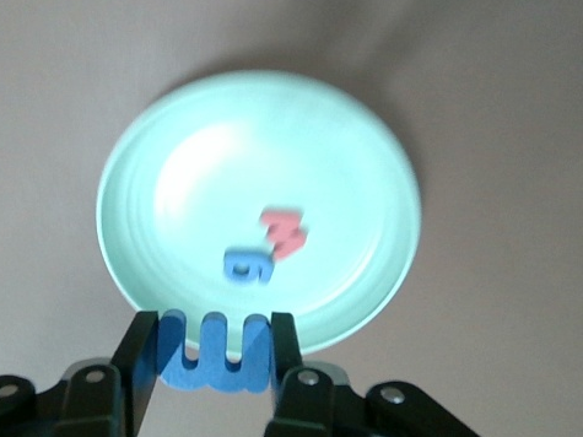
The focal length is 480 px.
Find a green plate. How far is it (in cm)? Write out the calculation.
Pixel: (362, 151)
Opposite edges: (97, 223), (418, 203)
Apparent size = √((418 − 97)² + (223 − 203)²) = 322 px
True size ≈ 19.7 cm
Distance from the camera = focal length × true size / apparent size = 480 × 19.7 / 322 = 29.4 cm
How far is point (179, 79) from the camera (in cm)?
28.7
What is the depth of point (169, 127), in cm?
28.3
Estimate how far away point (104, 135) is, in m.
0.30
